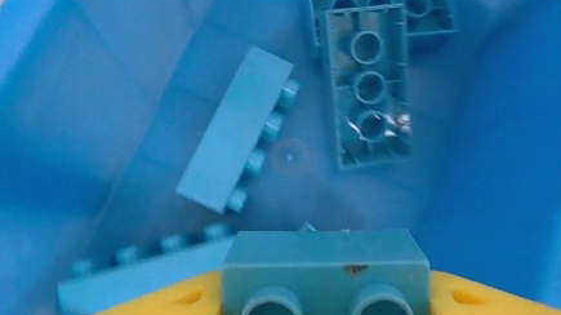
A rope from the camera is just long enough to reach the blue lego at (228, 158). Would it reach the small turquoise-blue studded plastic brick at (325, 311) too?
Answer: yes
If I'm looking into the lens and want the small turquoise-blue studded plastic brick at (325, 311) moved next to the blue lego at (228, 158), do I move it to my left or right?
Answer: right
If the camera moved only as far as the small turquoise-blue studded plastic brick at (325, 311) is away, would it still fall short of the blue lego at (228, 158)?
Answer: yes
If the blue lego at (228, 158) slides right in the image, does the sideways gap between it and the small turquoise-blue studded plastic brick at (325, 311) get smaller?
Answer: yes
